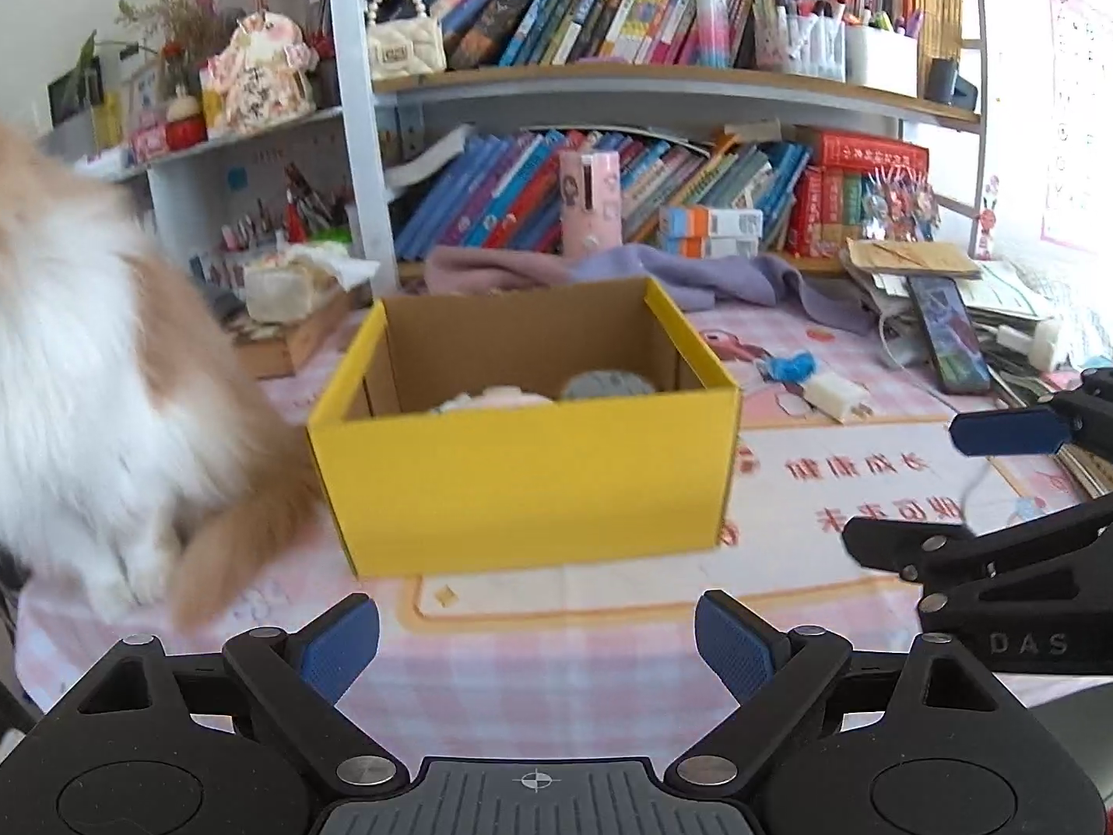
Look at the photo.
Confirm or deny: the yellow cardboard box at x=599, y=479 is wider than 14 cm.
Yes.
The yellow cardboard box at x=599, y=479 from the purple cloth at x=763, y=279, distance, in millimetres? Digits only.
549
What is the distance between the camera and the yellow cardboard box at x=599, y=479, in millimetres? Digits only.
324
